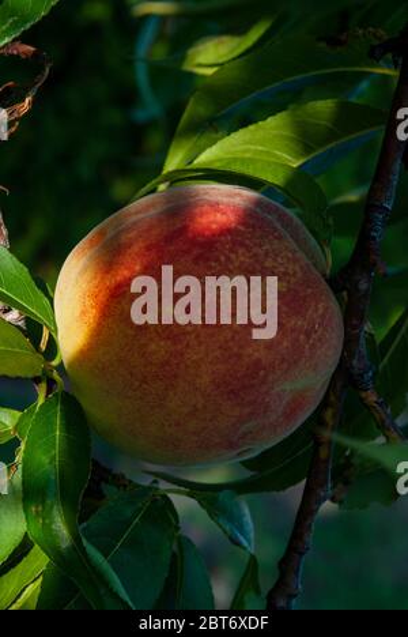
the ripe peach on tree at (195,360) width = 71 mm
the green leaf at (257,82) depth estimate = 445 mm
